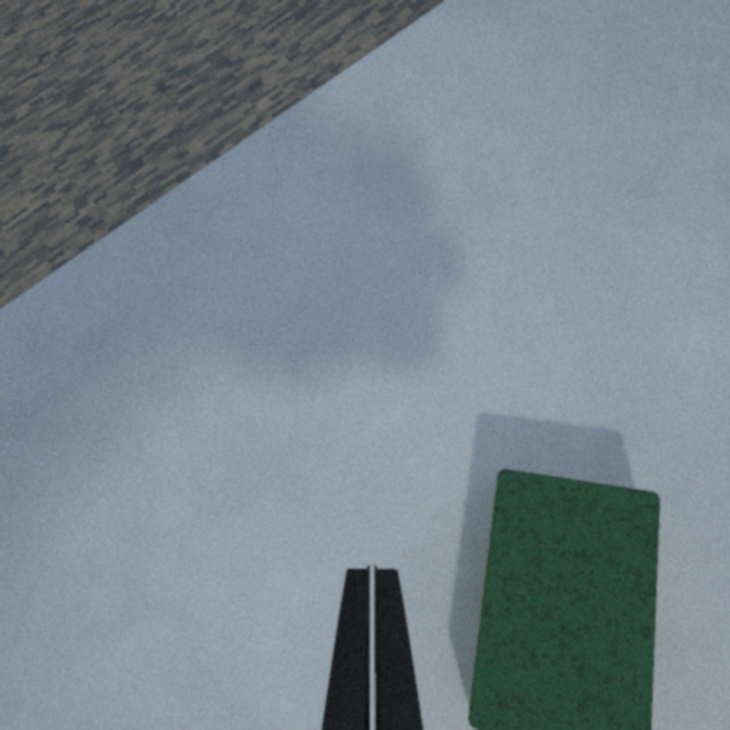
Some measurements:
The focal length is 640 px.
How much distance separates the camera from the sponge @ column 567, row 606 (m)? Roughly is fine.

0.24

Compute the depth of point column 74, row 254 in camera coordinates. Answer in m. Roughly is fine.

1.36

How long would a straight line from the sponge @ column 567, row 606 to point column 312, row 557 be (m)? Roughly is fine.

0.11

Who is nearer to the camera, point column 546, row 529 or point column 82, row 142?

point column 546, row 529

